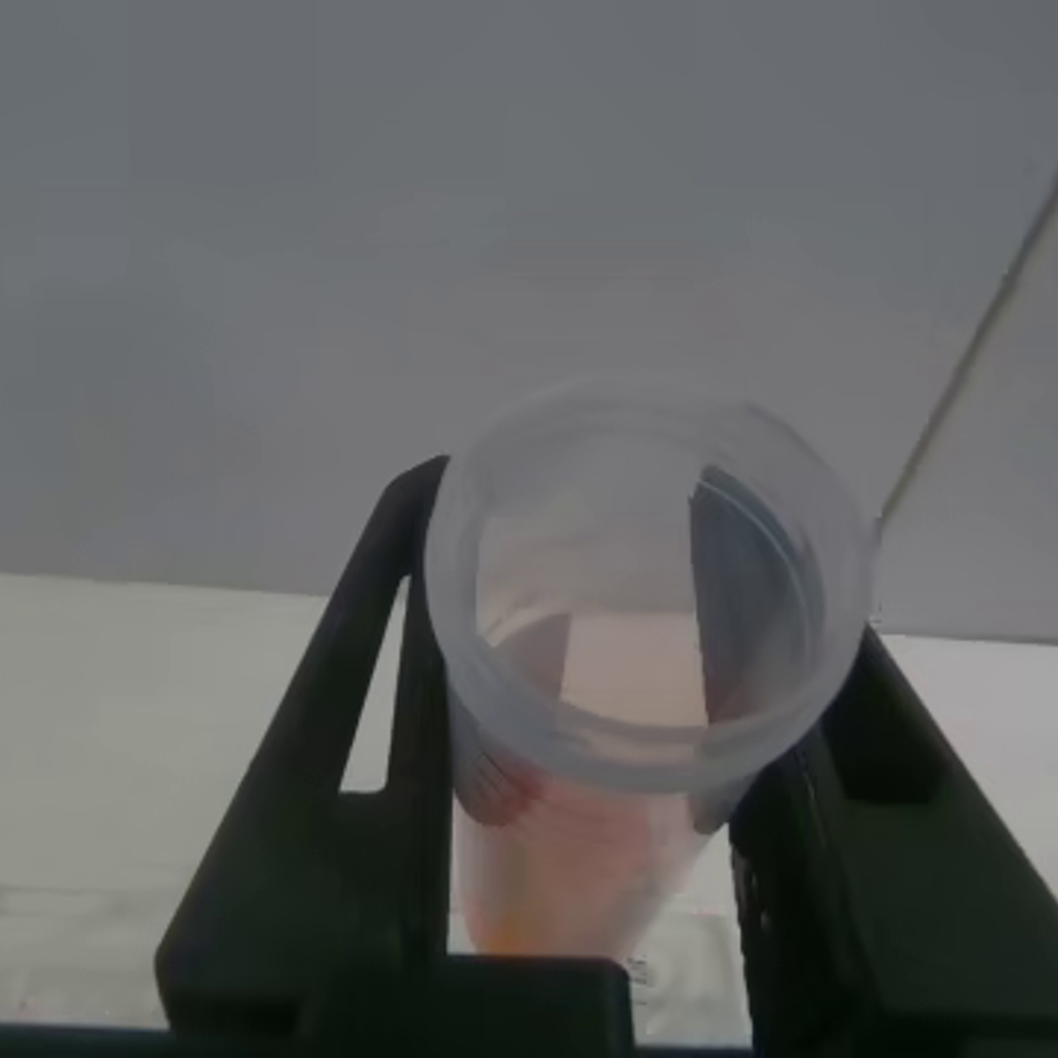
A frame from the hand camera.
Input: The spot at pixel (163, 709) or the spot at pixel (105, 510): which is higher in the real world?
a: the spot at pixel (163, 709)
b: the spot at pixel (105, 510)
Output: b
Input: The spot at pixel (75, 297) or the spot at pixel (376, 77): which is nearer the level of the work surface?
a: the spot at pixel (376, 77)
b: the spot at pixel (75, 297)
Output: b
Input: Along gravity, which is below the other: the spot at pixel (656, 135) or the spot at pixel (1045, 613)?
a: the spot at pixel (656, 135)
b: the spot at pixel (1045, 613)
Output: b
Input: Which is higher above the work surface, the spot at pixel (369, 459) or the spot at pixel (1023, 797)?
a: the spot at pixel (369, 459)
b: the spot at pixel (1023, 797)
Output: a
